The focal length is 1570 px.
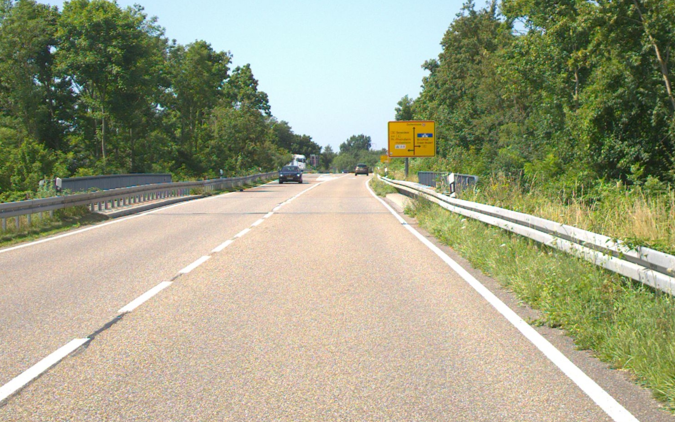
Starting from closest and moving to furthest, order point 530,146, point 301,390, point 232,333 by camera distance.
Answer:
point 301,390
point 232,333
point 530,146

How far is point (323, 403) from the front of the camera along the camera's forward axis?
9.92 m

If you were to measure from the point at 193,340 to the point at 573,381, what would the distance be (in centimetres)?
384

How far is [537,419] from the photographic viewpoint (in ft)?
30.1

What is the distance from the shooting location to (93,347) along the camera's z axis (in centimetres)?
1269

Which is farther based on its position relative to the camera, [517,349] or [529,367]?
[517,349]

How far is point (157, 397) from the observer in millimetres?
10136

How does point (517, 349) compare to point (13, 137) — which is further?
point (13, 137)

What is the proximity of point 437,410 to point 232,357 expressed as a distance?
2.91m

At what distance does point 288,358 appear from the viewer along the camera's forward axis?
12044 millimetres

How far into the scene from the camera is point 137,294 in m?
17.8

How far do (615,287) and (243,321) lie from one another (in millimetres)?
3884

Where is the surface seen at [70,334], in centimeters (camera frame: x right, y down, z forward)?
(-234, 108, 1381)

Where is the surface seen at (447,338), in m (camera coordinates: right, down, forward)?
(0.93, 1.07, 13.33)

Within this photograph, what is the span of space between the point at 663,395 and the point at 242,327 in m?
5.19

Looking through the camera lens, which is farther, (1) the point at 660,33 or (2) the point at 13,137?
(2) the point at 13,137

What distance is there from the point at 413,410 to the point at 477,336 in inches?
159

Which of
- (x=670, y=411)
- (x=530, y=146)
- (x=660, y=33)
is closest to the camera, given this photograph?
(x=670, y=411)

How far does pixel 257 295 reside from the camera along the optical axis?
17.7 meters

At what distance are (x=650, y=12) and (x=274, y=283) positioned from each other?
18.9 m

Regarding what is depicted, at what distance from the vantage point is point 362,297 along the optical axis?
1709cm

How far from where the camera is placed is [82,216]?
38991mm

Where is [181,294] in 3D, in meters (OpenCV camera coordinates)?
(-1.77, 0.95, 17.86)
